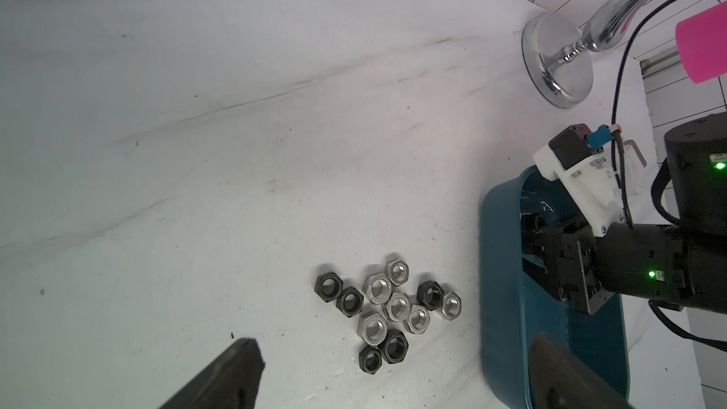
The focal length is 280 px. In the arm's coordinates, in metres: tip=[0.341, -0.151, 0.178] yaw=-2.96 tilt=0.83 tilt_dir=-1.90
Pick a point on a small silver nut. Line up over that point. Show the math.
Small silver nut: at (373, 328)
Going straight down, the gripper lands at: (290, 294)
Error right in the picture ≈ 0.074 m
Error up in the picture ≈ -0.032 m
Picture right, in the arm's axes = (cos(yaw), sin(yaw)) = (cos(-2.96), sin(-2.96)) = (-0.984, -0.181)
Picture up, in the arm's axes = (-sin(yaw), cos(yaw)) = (0.181, -0.984)
Move = error right * picture right + error up * picture up = 0.074 * (-0.984, -0.181) + (-0.032) * (0.181, -0.984) = (-0.079, 0.018) m
New position = tip + move = (0.341, -0.151) + (-0.079, 0.018) = (0.262, -0.133) m
Length of the move = sqrt((-0.079)^2 + 0.018^2) = 0.081 m
Lined up already (within 0.02 m)? 0.081 >= 0.02, so no
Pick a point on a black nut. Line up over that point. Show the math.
Black nut: at (429, 289)
Going straight down, the gripper lands at: (290, 294)
Error right in the picture ≈ 0.137 m
Error up in the picture ≈ -0.003 m
Picture right, in the arm's axes = (cos(yaw), sin(yaw)) = (cos(-2.96), sin(-2.96)) = (-0.984, -0.181)
Picture up, in the arm's axes = (-sin(yaw), cos(yaw)) = (0.181, -0.984)
Move = error right * picture right + error up * picture up = 0.137 * (-0.984, -0.181) + (-0.003) * (0.181, -0.984) = (-0.135, -0.022) m
New position = tip + move = (0.341, -0.151) + (-0.135, -0.022) = (0.206, -0.173) m
Length of the move = sqrt((-0.135)^2 + (-0.022)^2) = 0.137 m
Lined up already (within 0.02 m)? 0.137 >= 0.02, so no
